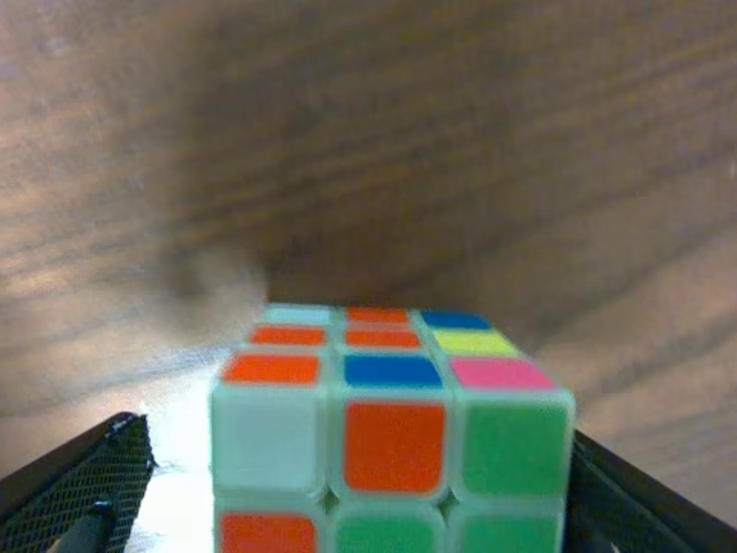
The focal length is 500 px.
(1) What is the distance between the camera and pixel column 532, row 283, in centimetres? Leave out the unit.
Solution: 13.3
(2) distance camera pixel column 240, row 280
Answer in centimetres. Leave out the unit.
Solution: 12.8
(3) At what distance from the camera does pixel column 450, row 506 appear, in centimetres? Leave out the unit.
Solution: 7.7
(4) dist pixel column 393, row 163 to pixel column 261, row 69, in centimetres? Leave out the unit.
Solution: 4.0
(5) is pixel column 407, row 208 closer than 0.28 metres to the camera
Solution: Yes
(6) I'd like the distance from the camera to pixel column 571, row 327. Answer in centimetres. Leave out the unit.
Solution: 13.5
